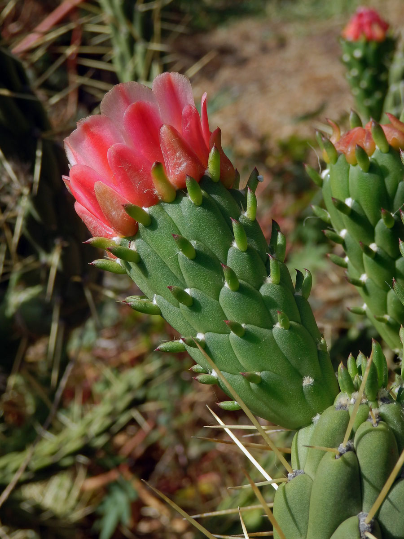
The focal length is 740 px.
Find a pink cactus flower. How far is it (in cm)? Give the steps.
Pixel: (137, 148)
Opposite edges: (76, 207), (205, 94)
Size in the image = √((205 − 76)² + (207 − 94)²) = 171 px
True size ≈ 4.9 cm
Distance from the camera = focal length × true size / size in the image = 740 × 4.9 / 171 = 21.2 cm
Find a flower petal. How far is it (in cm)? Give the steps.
Pixel: (179, 158)
Opposite edges: (164, 124), (197, 181)
Size in the image = √((197 − 164)² + (181 − 124)²) = 66 px
True size ≈ 1.9 cm
Distance from the camera = focal length × true size / size in the image = 740 × 1.9 / 66 = 21.3 cm
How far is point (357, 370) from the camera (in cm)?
21.6
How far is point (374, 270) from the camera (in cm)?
26.3
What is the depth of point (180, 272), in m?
0.215
